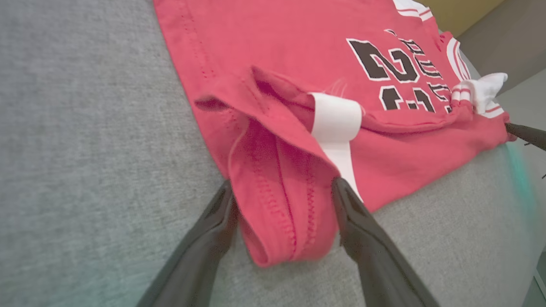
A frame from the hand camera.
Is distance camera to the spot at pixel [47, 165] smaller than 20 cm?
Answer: Yes
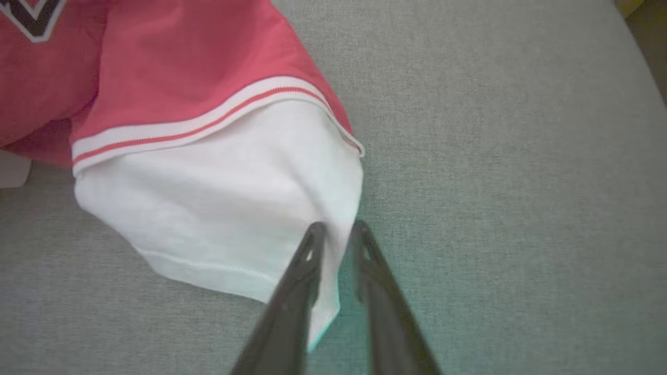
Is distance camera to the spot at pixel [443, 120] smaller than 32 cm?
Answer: Yes
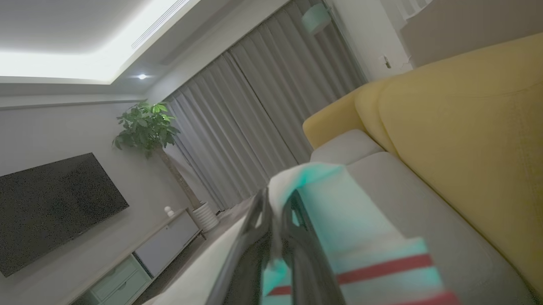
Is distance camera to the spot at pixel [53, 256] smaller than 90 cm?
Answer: No
